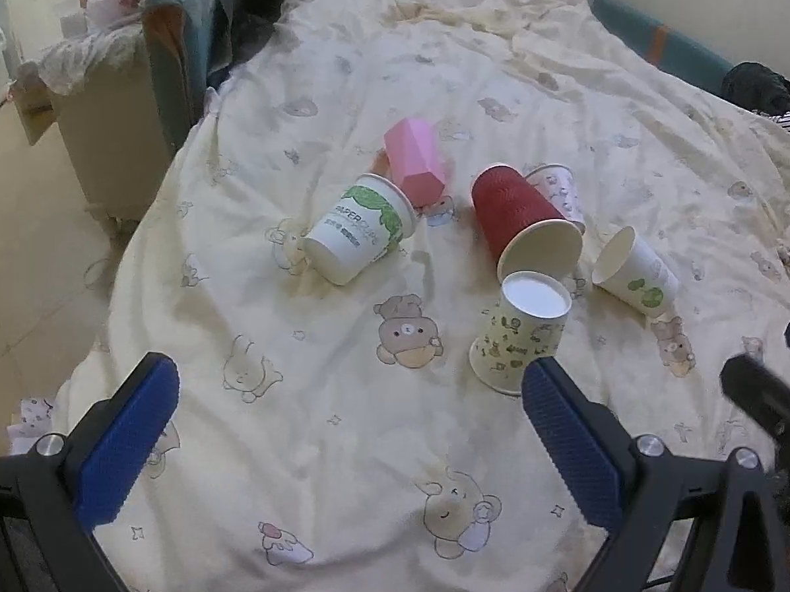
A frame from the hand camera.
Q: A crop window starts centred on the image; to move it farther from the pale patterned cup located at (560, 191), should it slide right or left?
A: Left.
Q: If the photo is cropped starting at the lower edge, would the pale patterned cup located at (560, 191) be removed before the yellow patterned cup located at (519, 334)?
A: No.
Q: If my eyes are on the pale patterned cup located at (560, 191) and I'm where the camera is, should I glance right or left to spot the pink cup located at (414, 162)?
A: Left.
